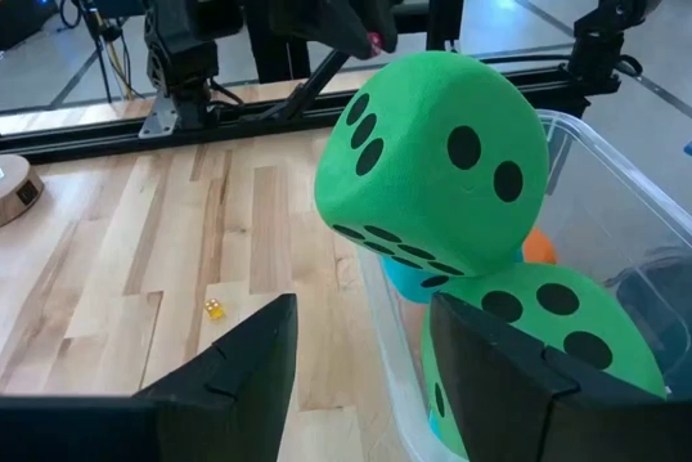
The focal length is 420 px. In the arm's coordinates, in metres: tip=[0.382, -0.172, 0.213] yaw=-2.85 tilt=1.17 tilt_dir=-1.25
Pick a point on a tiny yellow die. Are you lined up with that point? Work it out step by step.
Tiny yellow die: pixel (215, 310)
Spot straight below the gripper: below the picture
Gap right in the picture ~ -0.134 m
Gap up in the picture ~ 0.172 m
Picture right, in the arm's axes = (cos(yaw), sin(yaw)) = (cos(-2.85), sin(-2.85)) = (-0.958, -0.287)
Picture up, in the arm's axes = (-sin(yaw), cos(yaw)) = (0.287, -0.958)
Move = gap right * picture right + gap up * picture up = -0.134 * (-0.958, -0.287) + 0.172 * (0.287, -0.958) = (0.178, -0.126) m
Target = tip + move = (0.382, -0.172) + (0.178, -0.126) = (0.560, -0.298) m
Length of the move = sqrt(0.178**2 + (-0.126)**2) = 0.218 m
Lined up (within 0.02 m)? 0.218 >= 0.02, so no
